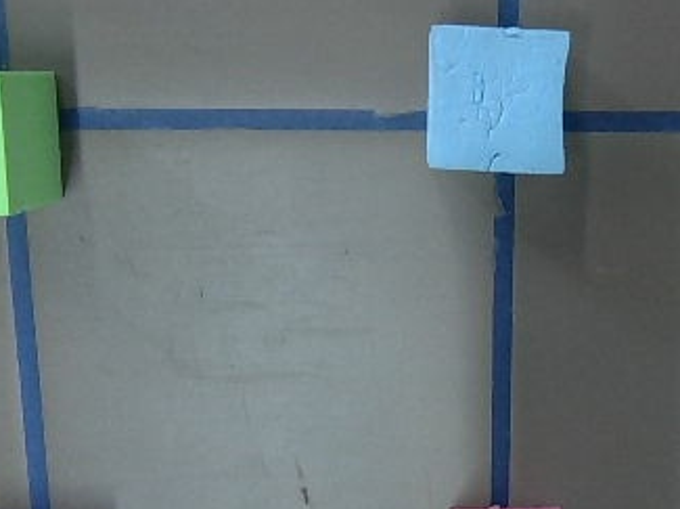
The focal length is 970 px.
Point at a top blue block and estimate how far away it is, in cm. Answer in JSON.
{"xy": [496, 78], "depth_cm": 41.0}
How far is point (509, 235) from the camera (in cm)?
48.4
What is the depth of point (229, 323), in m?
0.489
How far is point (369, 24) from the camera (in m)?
0.461
